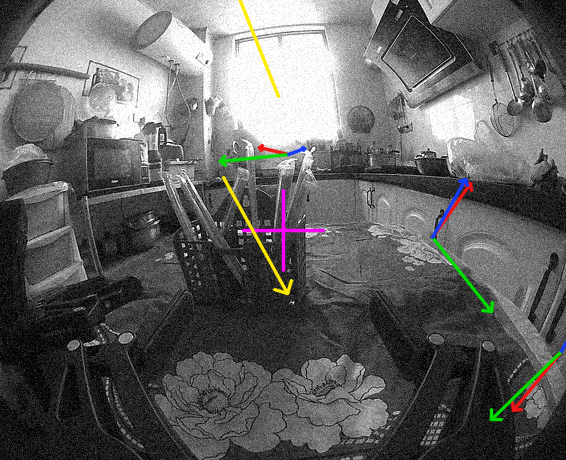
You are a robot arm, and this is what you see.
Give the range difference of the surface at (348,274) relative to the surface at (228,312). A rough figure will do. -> ~6 centimetres
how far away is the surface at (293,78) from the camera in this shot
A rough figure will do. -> ~201 centimetres
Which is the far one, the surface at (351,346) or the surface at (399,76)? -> the surface at (399,76)
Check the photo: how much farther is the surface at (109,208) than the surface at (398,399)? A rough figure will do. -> ~98 centimetres
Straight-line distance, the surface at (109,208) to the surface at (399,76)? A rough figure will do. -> ~226 centimetres
